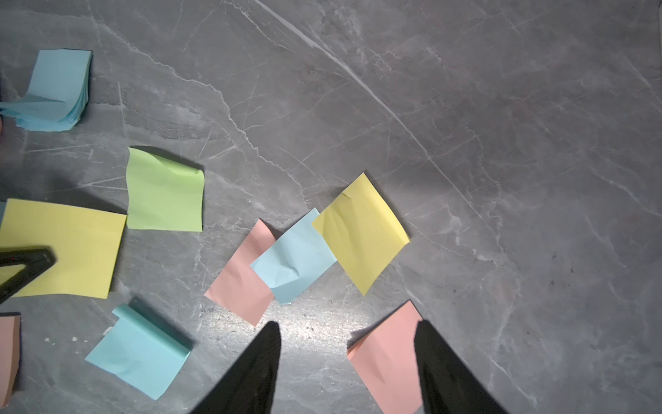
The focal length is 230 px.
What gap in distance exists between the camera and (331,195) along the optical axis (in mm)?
226

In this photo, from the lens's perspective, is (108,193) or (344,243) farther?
(108,193)

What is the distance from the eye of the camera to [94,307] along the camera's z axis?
0.229 meters

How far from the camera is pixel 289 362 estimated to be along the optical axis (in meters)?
0.227

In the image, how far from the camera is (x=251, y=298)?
21.1cm

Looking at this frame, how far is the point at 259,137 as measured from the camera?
0.226m

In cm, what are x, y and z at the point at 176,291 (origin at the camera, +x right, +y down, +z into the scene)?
(-16.3, 8.3, 22.8)

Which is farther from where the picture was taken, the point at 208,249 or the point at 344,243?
the point at 208,249

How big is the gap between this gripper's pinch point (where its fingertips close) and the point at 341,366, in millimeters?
164

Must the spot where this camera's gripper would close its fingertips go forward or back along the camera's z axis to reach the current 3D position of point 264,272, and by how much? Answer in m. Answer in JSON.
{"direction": "forward", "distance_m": 0.113}

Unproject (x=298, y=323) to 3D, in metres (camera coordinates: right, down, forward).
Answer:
(-0.042, 0.111, 0.227)

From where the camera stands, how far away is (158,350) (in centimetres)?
22.6

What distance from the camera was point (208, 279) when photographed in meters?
0.228

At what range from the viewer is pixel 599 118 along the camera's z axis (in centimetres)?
22.1

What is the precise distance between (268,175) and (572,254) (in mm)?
301

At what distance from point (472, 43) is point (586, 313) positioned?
265mm

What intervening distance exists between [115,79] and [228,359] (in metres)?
0.280

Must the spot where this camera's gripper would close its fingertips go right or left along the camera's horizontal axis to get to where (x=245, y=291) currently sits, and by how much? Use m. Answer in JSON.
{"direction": "left", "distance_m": 0.088}

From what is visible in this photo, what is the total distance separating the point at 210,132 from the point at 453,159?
0.777 ft

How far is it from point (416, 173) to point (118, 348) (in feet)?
1.085

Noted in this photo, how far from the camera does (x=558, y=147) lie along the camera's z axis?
22.2 centimetres

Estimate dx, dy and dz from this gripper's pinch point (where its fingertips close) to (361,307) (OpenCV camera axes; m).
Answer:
(0.019, 0.045, 0.131)

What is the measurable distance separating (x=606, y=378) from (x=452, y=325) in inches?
6.09

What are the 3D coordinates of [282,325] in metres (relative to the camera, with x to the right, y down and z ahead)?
(-0.057, 0.113, 0.227)
